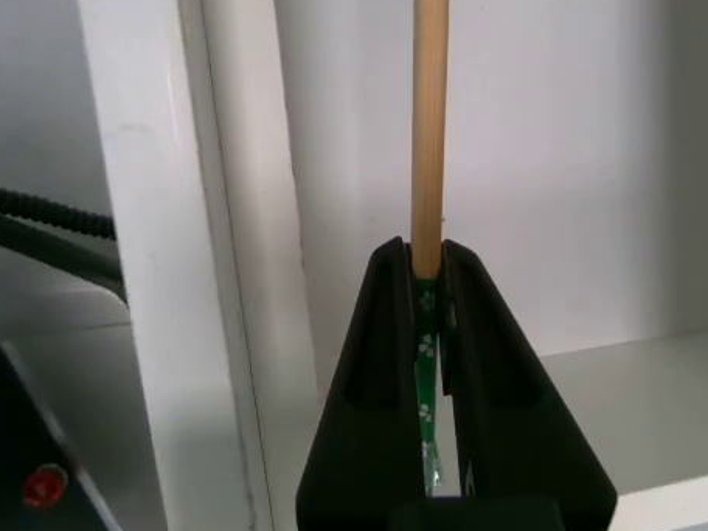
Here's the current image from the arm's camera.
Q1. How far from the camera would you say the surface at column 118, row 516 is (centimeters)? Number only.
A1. 41.8

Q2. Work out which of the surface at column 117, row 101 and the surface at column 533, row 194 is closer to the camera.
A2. surface at column 117, row 101

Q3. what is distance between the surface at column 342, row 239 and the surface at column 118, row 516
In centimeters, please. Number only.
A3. 33.4

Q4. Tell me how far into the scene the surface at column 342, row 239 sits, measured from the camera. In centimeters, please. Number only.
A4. 24.5

